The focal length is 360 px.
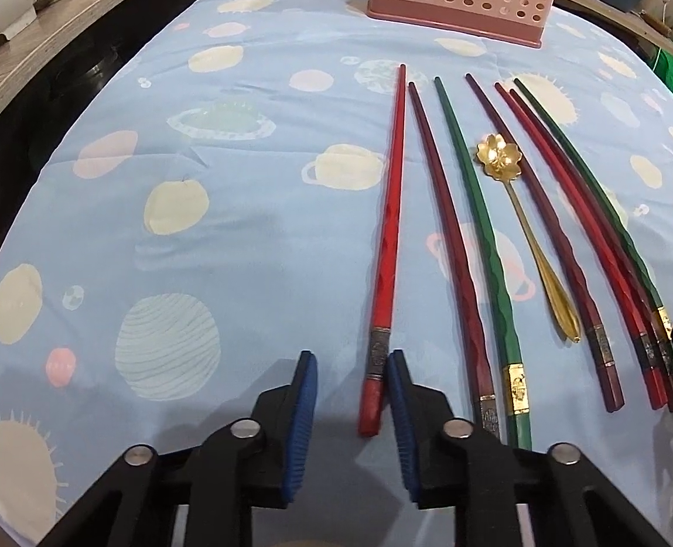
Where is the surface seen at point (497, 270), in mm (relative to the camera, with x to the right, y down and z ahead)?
(71, -1, 147)

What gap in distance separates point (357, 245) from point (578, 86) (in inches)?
10.86

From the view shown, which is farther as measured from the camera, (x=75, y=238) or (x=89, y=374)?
(x=75, y=238)

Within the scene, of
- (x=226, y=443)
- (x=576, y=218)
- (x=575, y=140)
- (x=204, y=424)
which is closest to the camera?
(x=226, y=443)

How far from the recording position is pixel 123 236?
0.156m

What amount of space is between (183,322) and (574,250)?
188 mm

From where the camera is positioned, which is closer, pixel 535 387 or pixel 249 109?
pixel 535 387

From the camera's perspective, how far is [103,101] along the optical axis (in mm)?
217

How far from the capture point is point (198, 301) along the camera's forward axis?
14.1cm

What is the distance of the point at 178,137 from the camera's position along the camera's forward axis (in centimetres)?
19.0

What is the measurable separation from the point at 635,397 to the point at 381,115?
207 mm

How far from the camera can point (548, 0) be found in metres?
0.229

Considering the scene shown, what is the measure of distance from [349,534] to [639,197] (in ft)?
0.848

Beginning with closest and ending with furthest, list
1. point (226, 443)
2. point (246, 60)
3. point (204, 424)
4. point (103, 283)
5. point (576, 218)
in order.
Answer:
point (226, 443) → point (204, 424) → point (103, 283) → point (576, 218) → point (246, 60)

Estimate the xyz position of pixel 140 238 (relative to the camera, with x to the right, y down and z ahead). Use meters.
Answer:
(-0.095, -0.017, 0.156)

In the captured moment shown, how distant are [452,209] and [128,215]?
0.162 meters

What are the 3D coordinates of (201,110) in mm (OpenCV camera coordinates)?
(-87, -104, 202)

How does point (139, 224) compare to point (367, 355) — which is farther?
point (139, 224)

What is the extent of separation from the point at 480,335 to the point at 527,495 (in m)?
0.078

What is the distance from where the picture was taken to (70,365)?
0.407ft

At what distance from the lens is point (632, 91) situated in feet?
0.841

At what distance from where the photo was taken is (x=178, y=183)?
0.563ft

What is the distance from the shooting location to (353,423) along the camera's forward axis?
0.120m
